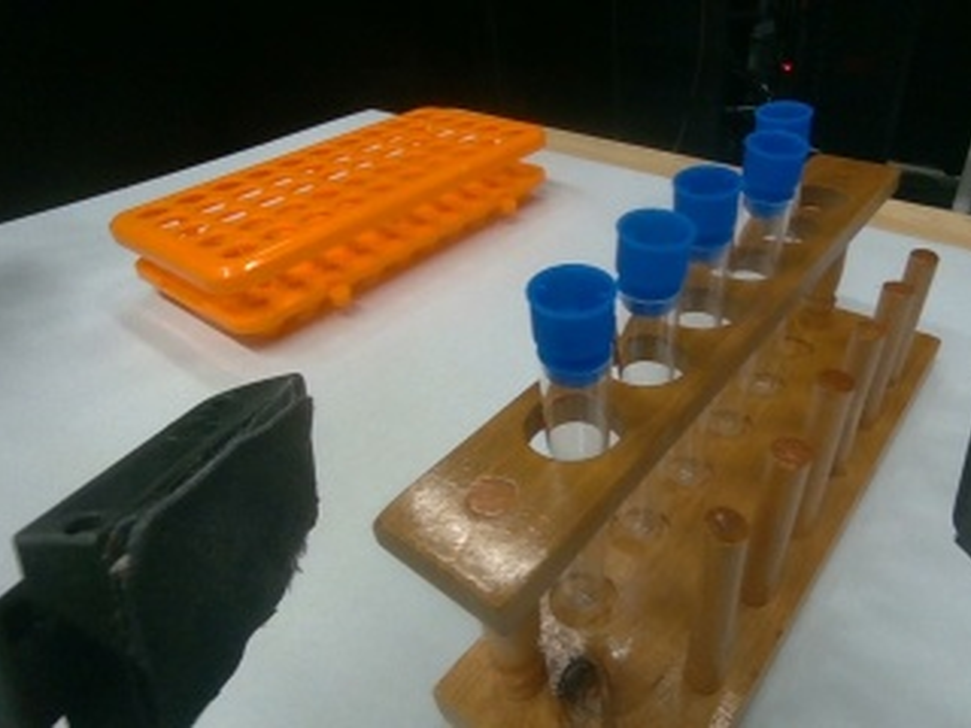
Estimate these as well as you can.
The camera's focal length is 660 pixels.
Input: To get to the blue cap at column 568, row 289, must the orange rack at column 262, row 247 move right or left in the picture?
A) right
B) left
Output: A
Input: would the blue cap at column 568, row 289 travel farther from the camera or closer to it on its way to the orange rack at column 262, row 247?
A) closer
B) farther
Output: B
Input: is a 1.2 in opening between the fingers wide enough for the blue cap at column 568, row 289?
A) No
B) Yes
Output: B
